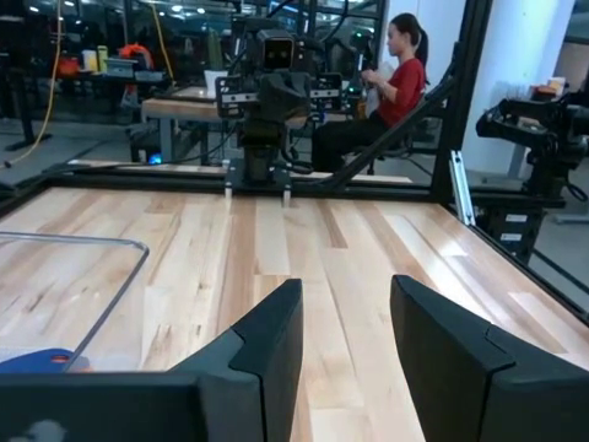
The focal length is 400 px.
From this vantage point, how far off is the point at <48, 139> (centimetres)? About 365.4 centimetres
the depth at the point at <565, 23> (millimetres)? About 3540 millimetres
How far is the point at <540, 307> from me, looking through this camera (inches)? About 17.7 inches
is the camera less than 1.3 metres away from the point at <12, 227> Yes
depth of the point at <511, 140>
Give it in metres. About 0.850 metres
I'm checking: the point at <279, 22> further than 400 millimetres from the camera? Yes
